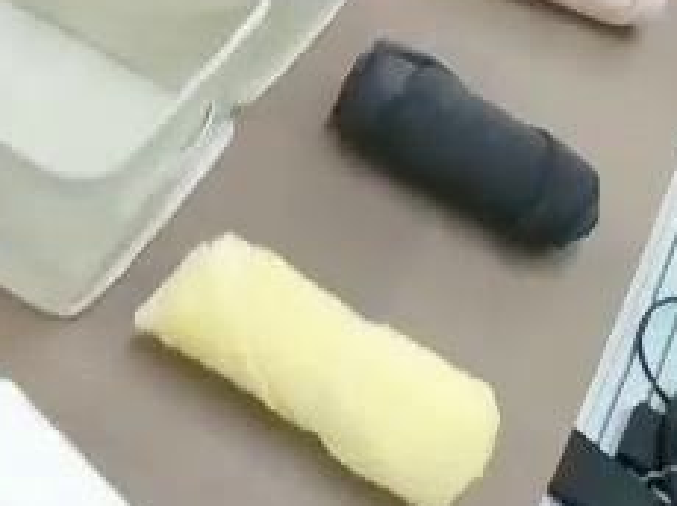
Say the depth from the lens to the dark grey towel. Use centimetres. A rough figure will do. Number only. 76
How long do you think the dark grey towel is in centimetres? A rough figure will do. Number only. 21
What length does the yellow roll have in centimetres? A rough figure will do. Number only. 22
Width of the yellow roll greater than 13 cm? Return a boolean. False
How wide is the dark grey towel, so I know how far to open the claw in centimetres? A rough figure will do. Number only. 8
